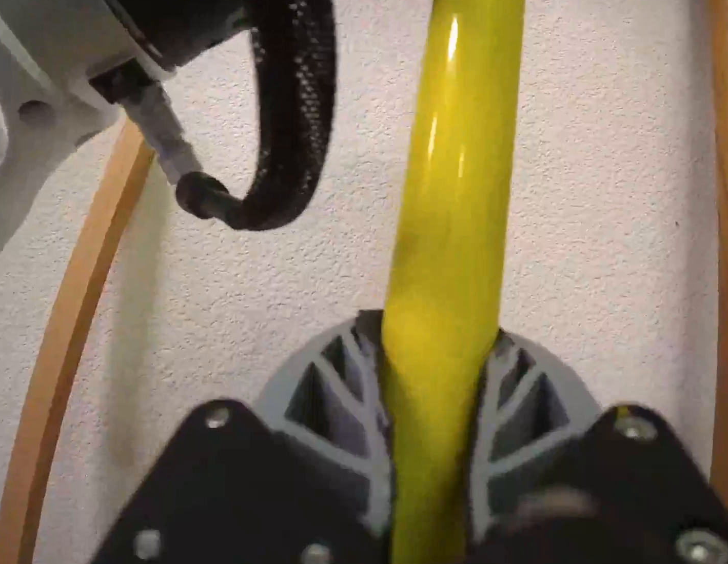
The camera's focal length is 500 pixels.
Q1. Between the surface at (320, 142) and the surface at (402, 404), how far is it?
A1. Around 2.2in.

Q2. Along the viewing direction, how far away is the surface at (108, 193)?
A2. Around 13.2in.

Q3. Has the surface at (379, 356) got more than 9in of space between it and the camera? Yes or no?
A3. No.

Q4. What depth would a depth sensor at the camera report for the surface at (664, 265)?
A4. Around 12.8in.

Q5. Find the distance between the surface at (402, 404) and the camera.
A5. Around 4.3in.

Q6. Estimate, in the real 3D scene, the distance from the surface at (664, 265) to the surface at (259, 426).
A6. Around 13.1in.

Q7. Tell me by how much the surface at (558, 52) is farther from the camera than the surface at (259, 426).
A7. Around 10.1in.

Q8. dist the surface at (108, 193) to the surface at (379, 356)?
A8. Around 11.5in.

